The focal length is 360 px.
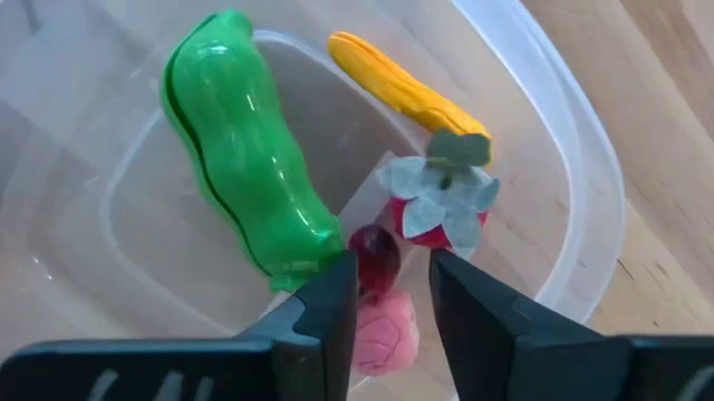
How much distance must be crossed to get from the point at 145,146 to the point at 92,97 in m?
0.02

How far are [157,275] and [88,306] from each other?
26 mm

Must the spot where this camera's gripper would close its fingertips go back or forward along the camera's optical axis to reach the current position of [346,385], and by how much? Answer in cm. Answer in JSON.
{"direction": "back", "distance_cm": 2.5}

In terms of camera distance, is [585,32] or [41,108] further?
[585,32]

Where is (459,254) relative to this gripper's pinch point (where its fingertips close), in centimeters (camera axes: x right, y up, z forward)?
(1.9, 0.3, 0.1)

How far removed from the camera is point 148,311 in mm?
132

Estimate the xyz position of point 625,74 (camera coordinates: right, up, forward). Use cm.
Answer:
(10.7, 5.3, 14.7)

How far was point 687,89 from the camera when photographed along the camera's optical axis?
15.4 centimetres

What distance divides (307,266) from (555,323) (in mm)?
61

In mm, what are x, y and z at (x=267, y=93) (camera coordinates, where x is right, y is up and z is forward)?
(-25, 29, 96)

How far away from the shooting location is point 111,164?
0.12 meters

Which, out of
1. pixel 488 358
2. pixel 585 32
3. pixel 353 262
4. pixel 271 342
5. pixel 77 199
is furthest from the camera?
pixel 585 32

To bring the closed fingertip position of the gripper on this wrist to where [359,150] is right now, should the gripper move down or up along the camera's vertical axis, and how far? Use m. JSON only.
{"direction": "up", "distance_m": 0.037}

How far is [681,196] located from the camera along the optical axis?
16.8 centimetres

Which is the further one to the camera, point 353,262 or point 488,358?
point 353,262

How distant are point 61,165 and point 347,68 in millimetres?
96

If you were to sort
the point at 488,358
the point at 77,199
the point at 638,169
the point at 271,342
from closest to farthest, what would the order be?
the point at 271,342 < the point at 488,358 < the point at 77,199 < the point at 638,169

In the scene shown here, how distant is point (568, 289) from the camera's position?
16.8cm

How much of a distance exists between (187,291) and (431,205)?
9.4 cm

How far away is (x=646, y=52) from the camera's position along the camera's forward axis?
0.480ft

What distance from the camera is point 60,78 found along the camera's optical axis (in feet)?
0.36

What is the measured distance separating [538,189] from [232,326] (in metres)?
0.14

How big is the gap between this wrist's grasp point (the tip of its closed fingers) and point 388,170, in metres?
0.03

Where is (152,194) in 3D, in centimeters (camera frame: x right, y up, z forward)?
(-7.1, 0.3, 12.2)

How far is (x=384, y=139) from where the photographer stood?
134mm

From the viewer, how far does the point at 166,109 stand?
0.10 metres
